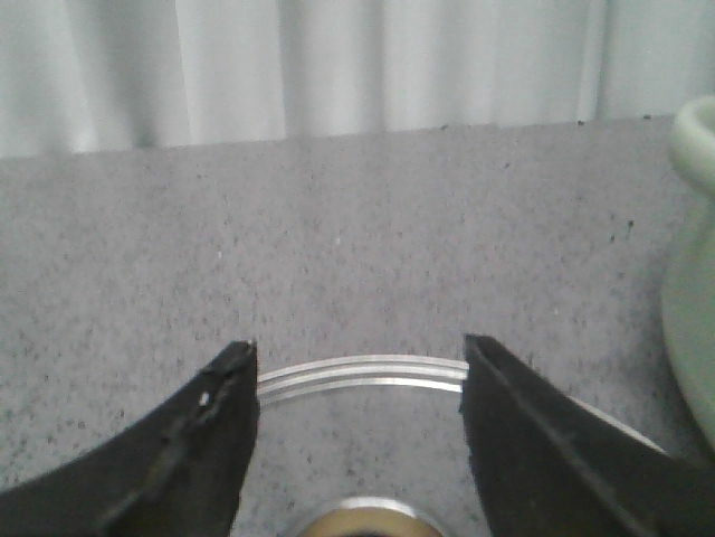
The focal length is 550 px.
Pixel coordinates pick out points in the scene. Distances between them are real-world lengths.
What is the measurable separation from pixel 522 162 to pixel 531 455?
0.397m

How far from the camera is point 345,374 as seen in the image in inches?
9.60

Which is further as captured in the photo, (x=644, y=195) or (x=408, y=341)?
(x=644, y=195)

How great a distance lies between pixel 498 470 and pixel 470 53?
0.468 metres

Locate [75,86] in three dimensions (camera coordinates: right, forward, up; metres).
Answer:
(-0.251, 0.494, 0.142)

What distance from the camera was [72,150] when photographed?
523 mm

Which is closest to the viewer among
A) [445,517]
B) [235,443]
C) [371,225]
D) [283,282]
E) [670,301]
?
[235,443]

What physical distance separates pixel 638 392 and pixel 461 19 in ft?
1.208

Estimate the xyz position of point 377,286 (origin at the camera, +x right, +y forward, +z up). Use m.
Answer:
(0.010, 0.304, -0.023)

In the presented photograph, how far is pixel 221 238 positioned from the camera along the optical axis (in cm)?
36.3

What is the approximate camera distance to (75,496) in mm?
63

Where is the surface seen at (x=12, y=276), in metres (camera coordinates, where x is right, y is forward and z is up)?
(-0.208, 0.335, -0.018)

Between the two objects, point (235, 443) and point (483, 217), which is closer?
point (235, 443)

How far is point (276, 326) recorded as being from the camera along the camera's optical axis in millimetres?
278

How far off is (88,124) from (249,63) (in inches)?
6.34

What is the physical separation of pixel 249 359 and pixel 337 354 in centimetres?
15.6

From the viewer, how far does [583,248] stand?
329 mm

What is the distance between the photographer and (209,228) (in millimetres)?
377

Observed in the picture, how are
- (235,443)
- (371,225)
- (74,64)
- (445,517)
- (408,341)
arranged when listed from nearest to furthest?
(235,443)
(445,517)
(408,341)
(371,225)
(74,64)

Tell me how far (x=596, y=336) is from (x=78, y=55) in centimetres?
46.5

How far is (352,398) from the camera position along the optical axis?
23.1 centimetres

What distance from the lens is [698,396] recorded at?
0.179 metres

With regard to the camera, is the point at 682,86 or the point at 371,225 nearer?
the point at 371,225
